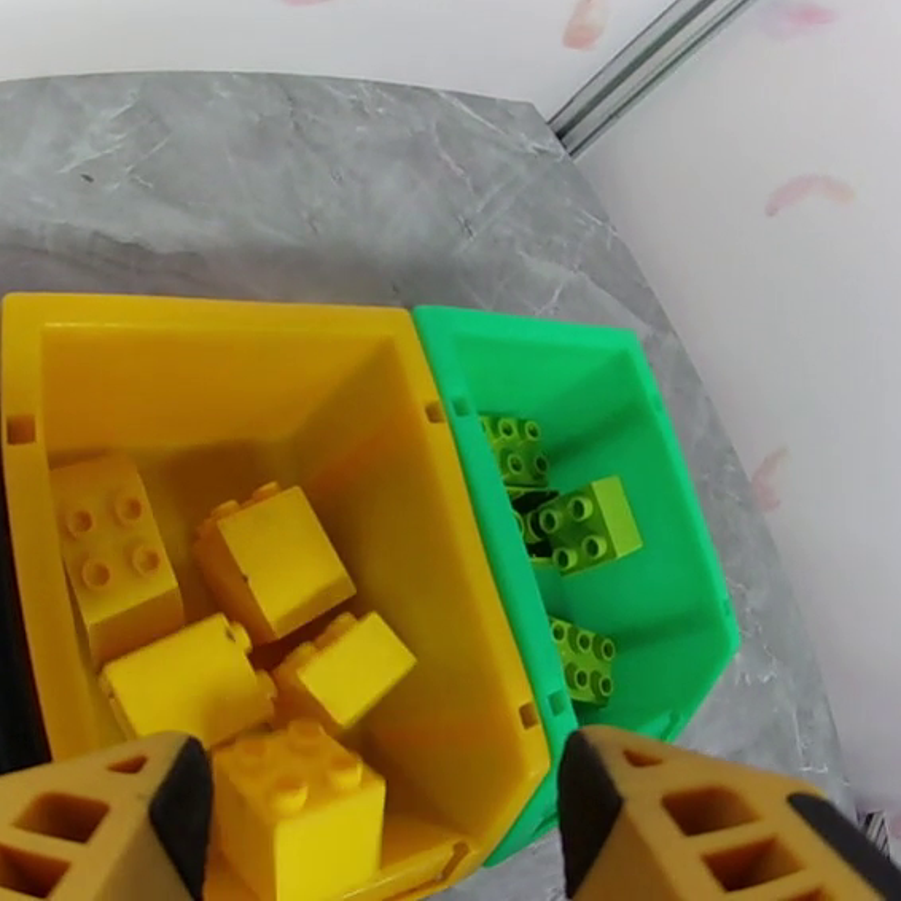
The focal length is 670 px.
Question: If this image were rotated 180 degrees, which side of the gripper would the green legos seen at [581, 524] be on, right or left?
Answer: left

Question: Suppose a radar at the camera lens pinged once. Would the echo off the green legos seen at [581, 524] arrive after the echo off the yellow brick seen at [296, 804]?
Answer: yes

Question: Suppose a radar at the camera lens pinged once. Would the echo off the yellow brick seen at [296, 804] arrive after the echo off the green legos seen at [581, 524]?
Answer: no

Question: After a horizontal flip of the picture, which one should I tell a viewer is the rightmost, the green legos seen at [581, 524] or the yellow brick seen at [296, 804]?
Answer: the yellow brick

